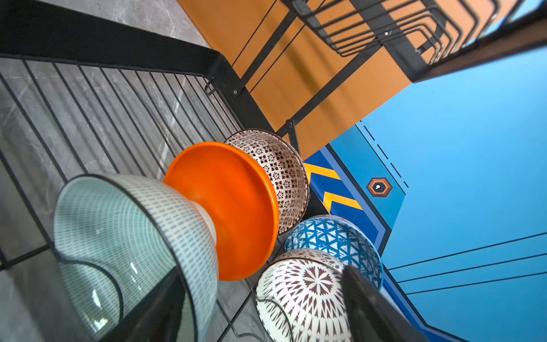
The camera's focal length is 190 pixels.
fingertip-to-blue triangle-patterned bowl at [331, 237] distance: 20.6 centimeters
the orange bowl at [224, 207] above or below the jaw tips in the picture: above
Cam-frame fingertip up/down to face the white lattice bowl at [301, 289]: down
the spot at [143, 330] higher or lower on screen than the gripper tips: lower
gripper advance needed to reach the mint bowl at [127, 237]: 3.4 centimeters
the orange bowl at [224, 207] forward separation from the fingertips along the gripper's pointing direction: 9.7 centimeters
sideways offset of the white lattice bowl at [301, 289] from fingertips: right: 4.3 centimeters
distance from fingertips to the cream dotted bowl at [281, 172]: 12.4 centimeters
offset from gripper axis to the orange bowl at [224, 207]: left: 4.1 centimeters, down: 3.8 centimeters
